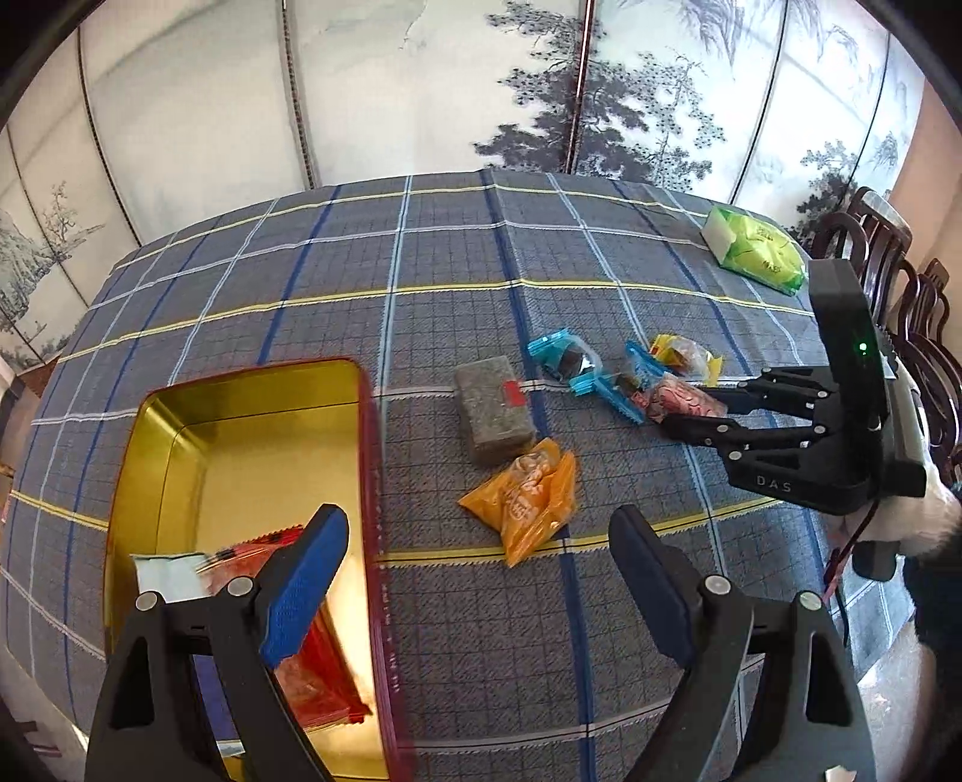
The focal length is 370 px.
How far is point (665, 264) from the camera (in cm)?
34.8
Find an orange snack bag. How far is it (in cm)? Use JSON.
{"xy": [529, 500], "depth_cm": 17.2}
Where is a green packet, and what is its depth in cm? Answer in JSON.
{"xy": [746, 245], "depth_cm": 32.2}
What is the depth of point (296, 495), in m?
0.203
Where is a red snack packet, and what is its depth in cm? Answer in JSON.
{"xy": [315, 680], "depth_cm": 12.9}
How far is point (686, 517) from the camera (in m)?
0.201
